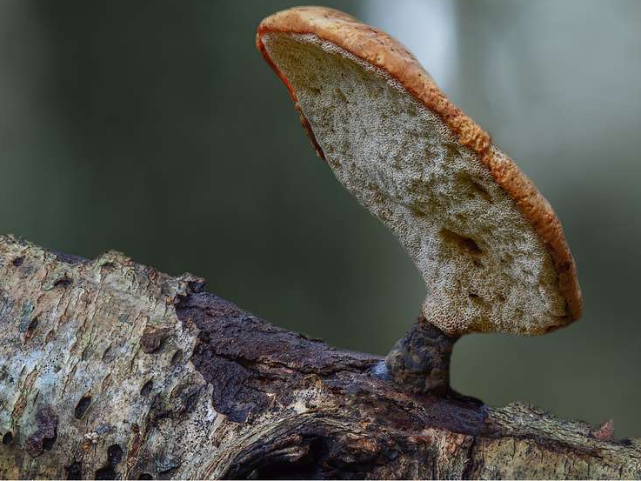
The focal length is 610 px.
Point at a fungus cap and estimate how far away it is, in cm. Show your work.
Position in the image: (426, 177)
Opposite edges: (285, 12), (557, 328)
Apparent size = √((557 - 285)² + (328 - 12)²) = 417 px
Actual size ≈ 4.6 cm
Distance from the camera = focal length · actual size / apparent size = 610 · 4.6 / 417 = 6.7 cm
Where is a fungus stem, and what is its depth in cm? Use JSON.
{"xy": [423, 359], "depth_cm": 8.1}
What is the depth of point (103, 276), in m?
0.084
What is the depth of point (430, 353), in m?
0.081
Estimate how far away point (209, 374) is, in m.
0.077
